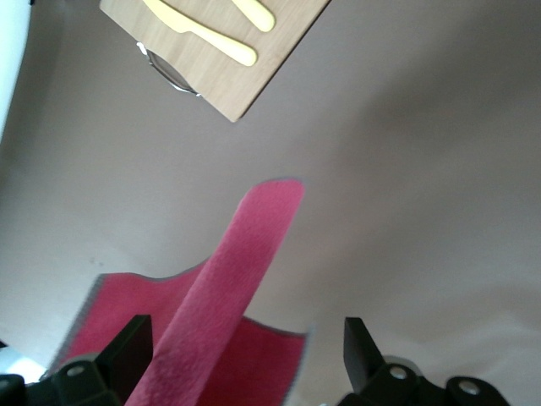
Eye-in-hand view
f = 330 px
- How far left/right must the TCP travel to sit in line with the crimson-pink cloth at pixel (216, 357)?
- Left by 1.7 cm
